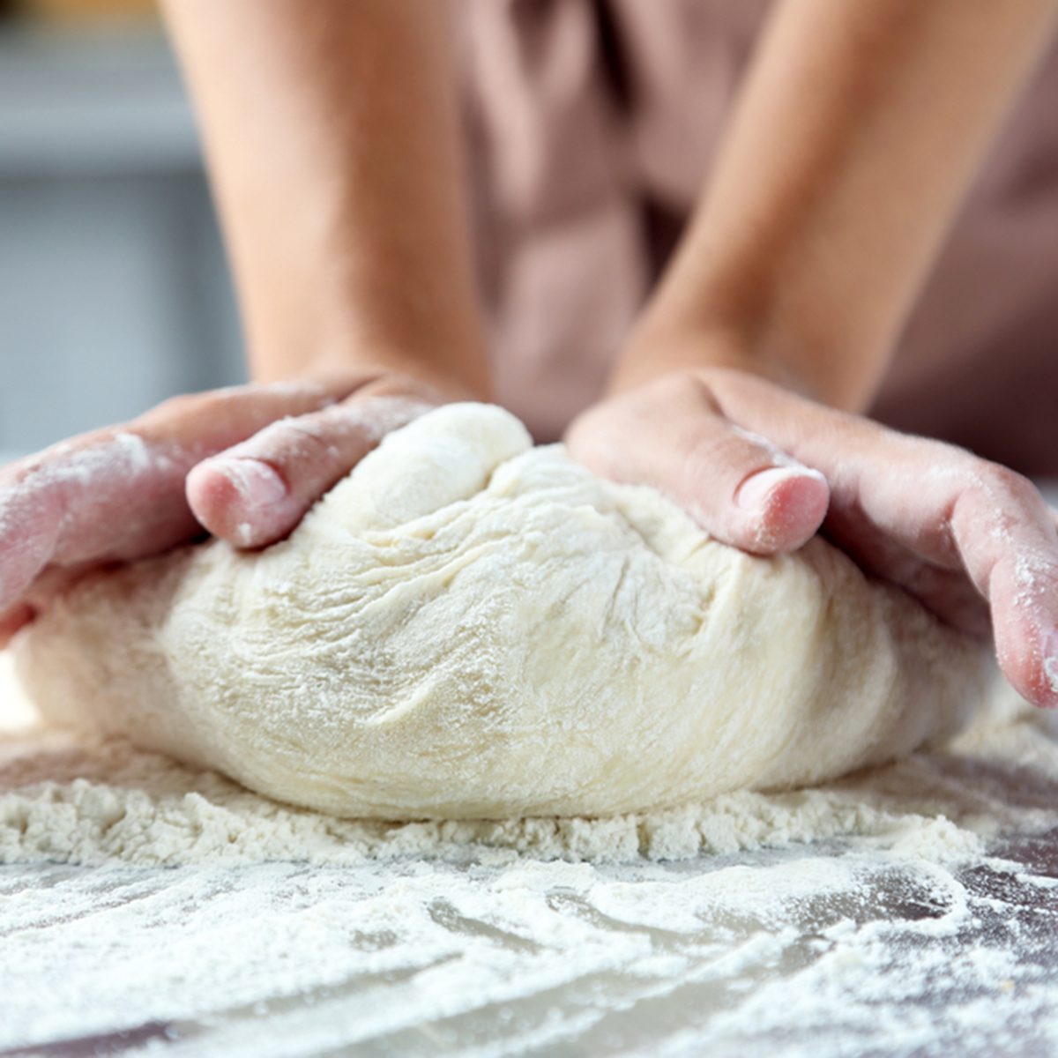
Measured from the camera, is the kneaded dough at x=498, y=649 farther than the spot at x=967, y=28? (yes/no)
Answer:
No.
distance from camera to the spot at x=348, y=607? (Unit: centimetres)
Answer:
Its depth is about 46.6 centimetres.
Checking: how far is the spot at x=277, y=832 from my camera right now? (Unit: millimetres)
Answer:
Somewhere near 454 millimetres.
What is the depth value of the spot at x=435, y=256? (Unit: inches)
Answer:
Approximately 25.8 inches.
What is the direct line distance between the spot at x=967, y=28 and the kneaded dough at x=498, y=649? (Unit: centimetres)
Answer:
Straight line: 29.3 centimetres.
